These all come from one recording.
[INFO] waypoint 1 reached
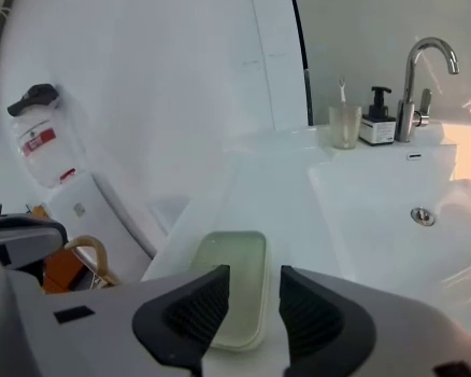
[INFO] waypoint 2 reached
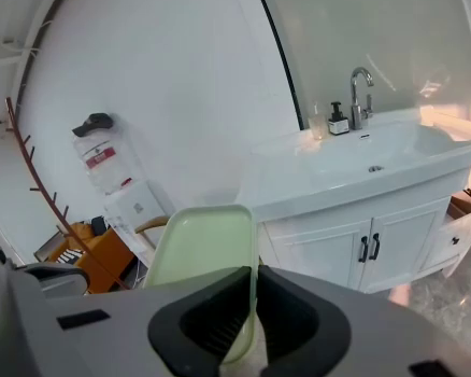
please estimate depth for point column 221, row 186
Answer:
982 mm, roughly.
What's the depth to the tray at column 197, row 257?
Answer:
Roughly 137 mm.
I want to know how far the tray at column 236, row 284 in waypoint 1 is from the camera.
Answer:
142 mm from the camera.
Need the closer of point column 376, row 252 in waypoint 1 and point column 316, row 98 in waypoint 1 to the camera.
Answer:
Point column 376, row 252 in waypoint 1 is nearer the lens.
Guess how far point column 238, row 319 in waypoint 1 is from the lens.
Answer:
Roughly 114 mm.
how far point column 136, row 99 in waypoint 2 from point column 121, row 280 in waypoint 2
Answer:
I get 1543 mm.
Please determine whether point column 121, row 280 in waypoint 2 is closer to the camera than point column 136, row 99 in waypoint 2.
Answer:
no
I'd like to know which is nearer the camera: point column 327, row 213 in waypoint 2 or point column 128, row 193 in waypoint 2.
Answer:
It looks like point column 327, row 213 in waypoint 2 is nearer.
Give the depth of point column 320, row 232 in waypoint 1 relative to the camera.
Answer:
Approximately 179 mm.
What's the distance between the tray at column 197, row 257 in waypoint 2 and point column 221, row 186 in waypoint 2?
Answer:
approx 850 mm
